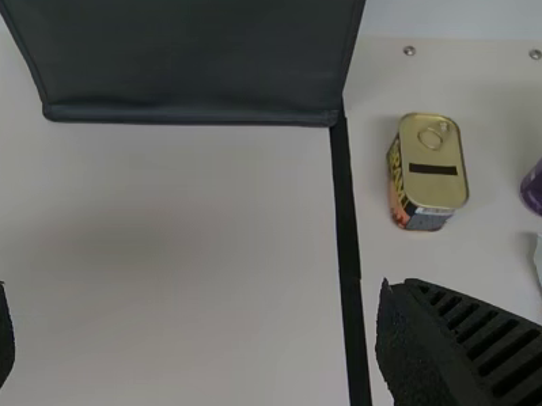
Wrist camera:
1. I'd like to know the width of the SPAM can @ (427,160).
63 millimetres
